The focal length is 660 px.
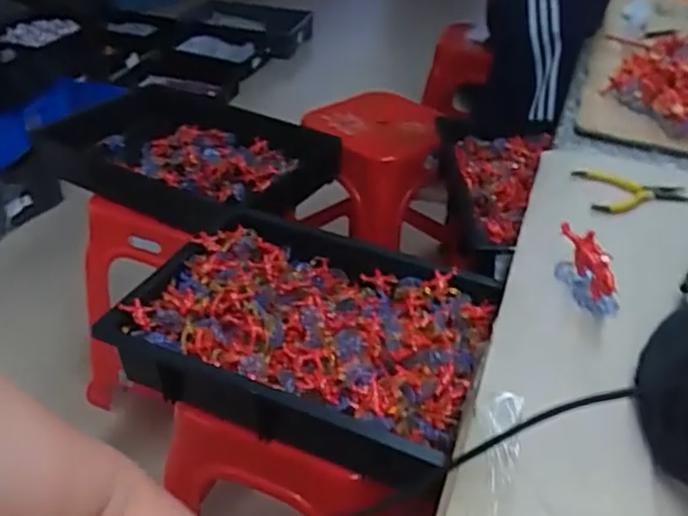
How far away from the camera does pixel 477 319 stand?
807mm

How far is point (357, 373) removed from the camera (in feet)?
2.379

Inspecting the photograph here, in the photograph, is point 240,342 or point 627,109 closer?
point 240,342

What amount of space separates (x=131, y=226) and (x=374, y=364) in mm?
533

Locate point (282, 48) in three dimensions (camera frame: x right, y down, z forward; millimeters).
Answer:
(-245, -832, 2596)

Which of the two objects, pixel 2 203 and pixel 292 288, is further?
pixel 2 203

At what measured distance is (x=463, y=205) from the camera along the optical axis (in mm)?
1475

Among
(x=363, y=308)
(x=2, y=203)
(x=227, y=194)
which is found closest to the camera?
(x=363, y=308)

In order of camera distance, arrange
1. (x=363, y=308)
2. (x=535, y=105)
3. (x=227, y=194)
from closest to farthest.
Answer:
(x=363, y=308), (x=227, y=194), (x=535, y=105)

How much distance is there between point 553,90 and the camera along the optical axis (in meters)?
1.333

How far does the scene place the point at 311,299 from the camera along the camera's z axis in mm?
825

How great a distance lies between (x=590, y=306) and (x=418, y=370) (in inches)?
9.68

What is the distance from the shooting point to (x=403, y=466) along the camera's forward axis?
67.2cm

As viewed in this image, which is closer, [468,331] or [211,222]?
[468,331]

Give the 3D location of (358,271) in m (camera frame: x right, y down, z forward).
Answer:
(0.021, 0.018, 0.903)

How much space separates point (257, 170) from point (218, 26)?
1825mm

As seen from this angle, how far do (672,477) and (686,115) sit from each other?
24.24 inches

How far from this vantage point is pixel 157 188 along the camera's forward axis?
106.3 cm

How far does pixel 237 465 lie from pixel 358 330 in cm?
21.3

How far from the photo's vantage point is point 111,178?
43.68 inches

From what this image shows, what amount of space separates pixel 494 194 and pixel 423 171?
0.331m

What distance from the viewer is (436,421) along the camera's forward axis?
694 millimetres

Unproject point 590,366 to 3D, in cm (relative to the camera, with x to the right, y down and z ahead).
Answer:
(18.9, 8.3, 50.2)
